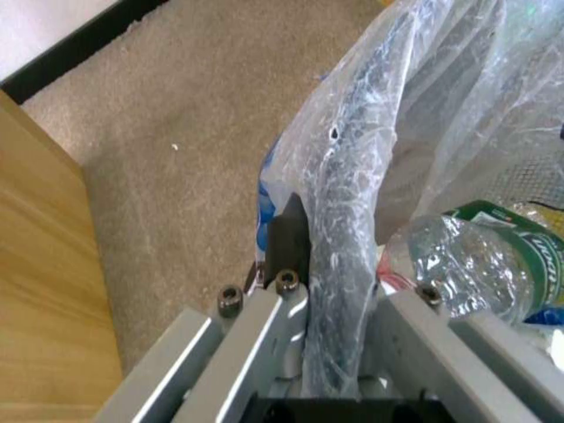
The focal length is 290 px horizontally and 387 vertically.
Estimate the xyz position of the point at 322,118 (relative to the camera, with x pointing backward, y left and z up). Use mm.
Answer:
(-108, -16, 26)

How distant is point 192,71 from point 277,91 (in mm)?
194

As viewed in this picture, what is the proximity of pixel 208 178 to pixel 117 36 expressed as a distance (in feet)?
1.41

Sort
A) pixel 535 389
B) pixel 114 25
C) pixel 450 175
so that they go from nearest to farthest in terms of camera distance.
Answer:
pixel 535 389
pixel 450 175
pixel 114 25

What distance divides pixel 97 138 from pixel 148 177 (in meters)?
0.16

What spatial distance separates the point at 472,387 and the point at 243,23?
26.63 inches

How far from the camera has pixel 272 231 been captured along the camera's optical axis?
0.363 ft

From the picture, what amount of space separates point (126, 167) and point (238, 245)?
0.27 meters

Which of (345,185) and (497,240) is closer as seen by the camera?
(345,185)

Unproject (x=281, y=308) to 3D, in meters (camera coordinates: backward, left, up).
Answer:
(-0.086, 0.000, -0.022)

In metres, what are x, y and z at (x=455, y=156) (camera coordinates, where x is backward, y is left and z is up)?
(-0.186, -0.114, 0.027)

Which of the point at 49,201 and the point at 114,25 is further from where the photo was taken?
the point at 114,25

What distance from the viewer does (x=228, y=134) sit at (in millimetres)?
526

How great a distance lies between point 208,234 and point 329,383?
0.39 meters

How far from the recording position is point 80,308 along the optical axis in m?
0.38

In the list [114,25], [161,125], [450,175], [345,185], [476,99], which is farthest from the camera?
[114,25]

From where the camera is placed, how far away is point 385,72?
107 mm

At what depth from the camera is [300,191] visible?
0.11 meters

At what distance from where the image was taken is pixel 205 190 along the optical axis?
1.610 feet

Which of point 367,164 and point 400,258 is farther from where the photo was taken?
point 400,258

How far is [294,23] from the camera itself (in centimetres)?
60.4

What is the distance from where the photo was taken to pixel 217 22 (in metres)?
0.65

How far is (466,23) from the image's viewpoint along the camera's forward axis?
13.3cm
